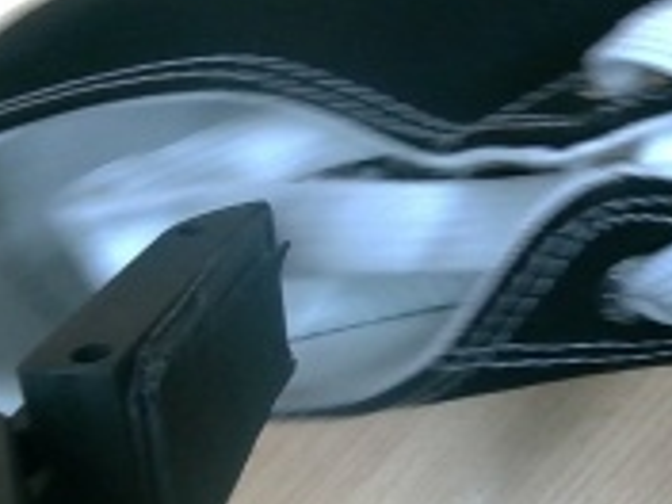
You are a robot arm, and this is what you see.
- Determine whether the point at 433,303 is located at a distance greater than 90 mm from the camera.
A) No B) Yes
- B
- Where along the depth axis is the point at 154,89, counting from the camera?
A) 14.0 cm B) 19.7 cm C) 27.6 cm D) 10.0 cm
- A
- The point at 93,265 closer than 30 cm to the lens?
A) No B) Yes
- B
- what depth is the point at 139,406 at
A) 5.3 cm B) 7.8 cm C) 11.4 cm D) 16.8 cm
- B
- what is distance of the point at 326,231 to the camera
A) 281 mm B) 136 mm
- B
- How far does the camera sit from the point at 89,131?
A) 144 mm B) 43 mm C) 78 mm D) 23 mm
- A
